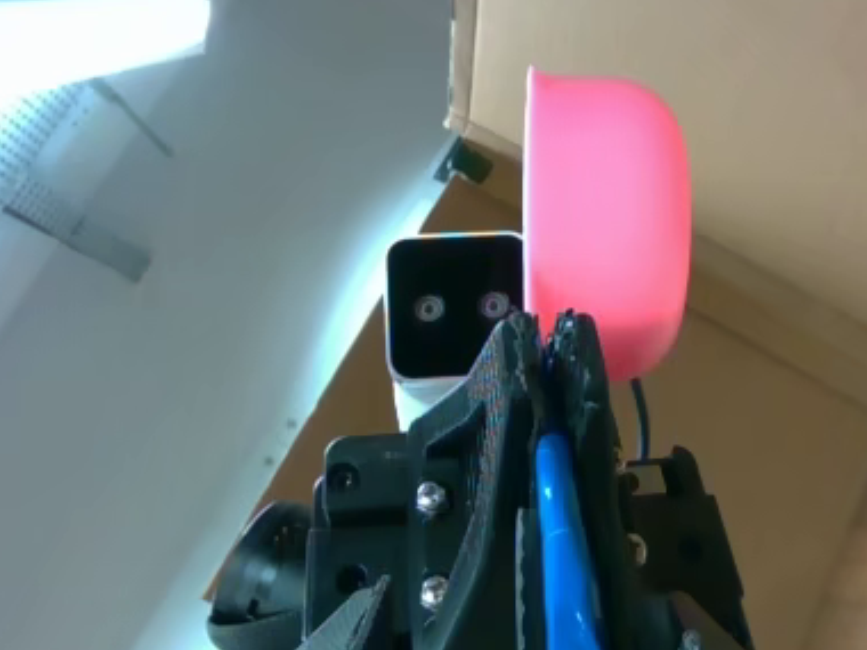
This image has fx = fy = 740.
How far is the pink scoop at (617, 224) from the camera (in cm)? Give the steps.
Physical size ≈ 3.4 cm
Opposite edges: (525, 224), (690, 224)
Size in pixels = 690 - 525 = 165 px
Depth = focal length * physical size / size in pixels = 740 * 3.4 / 165 = 15.2 cm
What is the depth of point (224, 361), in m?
2.46
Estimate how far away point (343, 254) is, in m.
2.55
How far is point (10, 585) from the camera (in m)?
2.28
